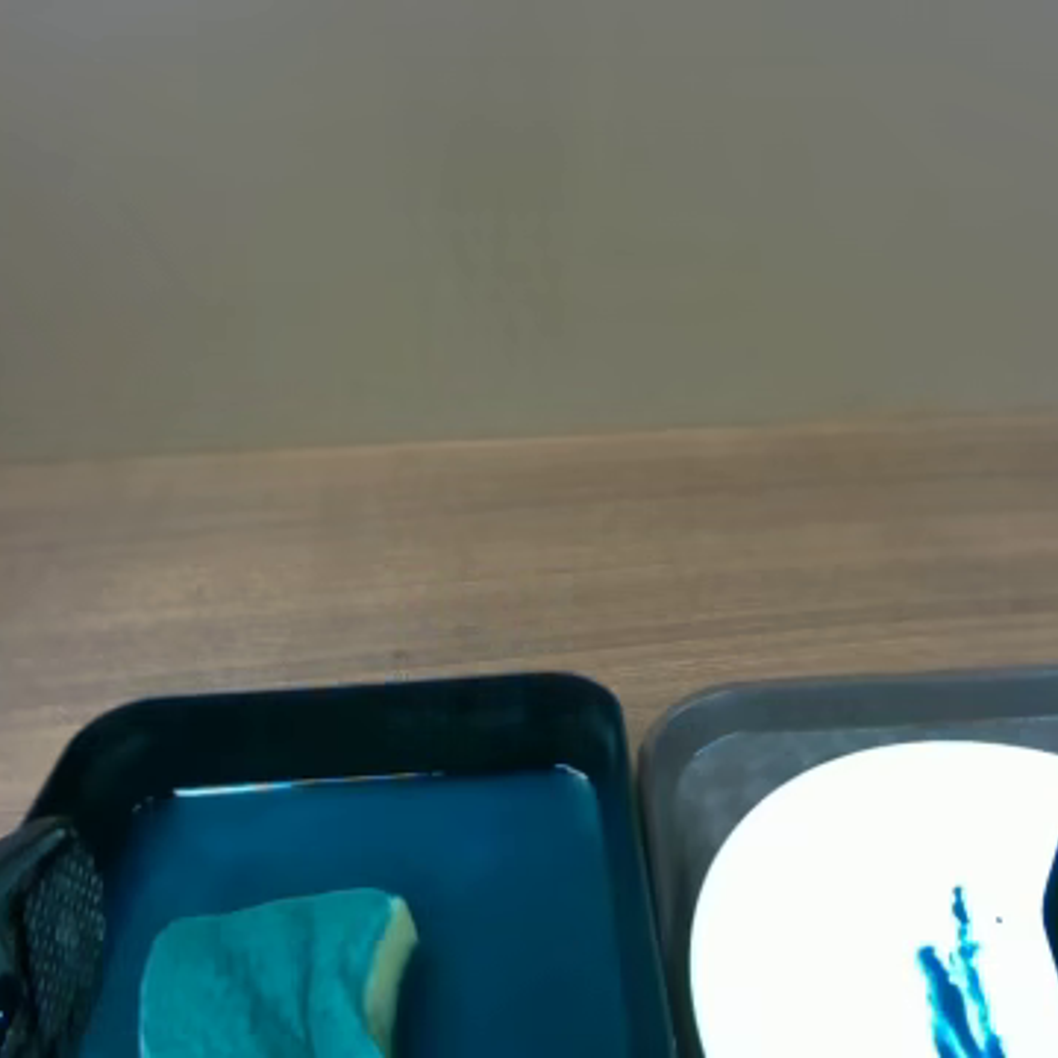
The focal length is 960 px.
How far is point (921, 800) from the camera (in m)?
0.308
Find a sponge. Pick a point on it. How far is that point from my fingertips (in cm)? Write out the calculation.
Where the fingertips would meet: at (564, 869), depth ≈ 9.5 cm
Sponge: at (274, 974), depth ≈ 24.5 cm
Ahead = object depth − fingertip depth = 24.5 − 9.5 = 15.0 cm
Right of the fingertips ≈ -7.6 cm
Down from the fingertips ≈ 8.0 cm
Total distance = √(ahead² + right² + down²) = √(15.0² + (-7.6)² + 8.0²) = 18.6 cm
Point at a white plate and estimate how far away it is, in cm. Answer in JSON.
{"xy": [915, 827], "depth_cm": 30.3}
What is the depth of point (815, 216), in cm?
55.9
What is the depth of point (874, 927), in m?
0.282
